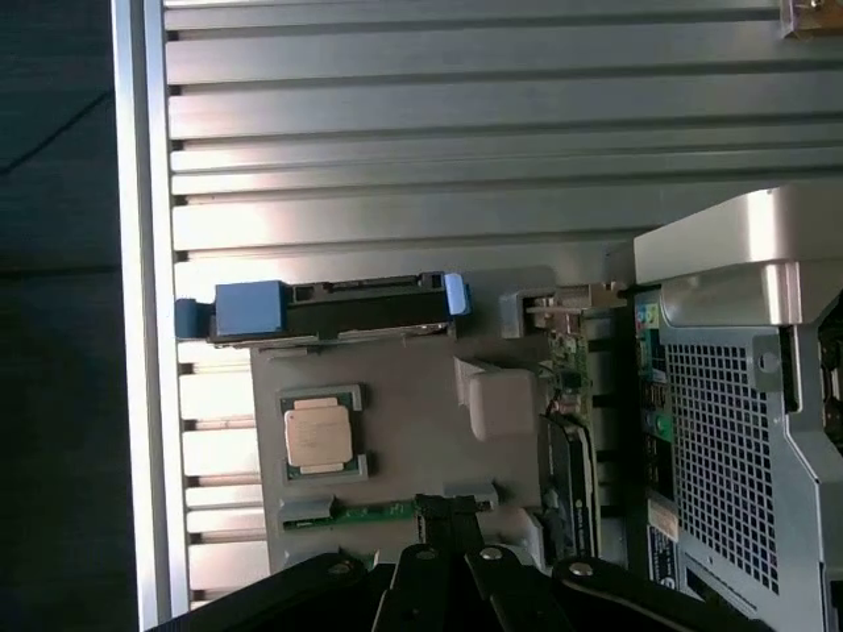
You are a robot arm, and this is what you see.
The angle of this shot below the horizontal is 87 degrees.
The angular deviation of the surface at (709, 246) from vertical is 0 degrees.
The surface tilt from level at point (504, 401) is 1 degree.
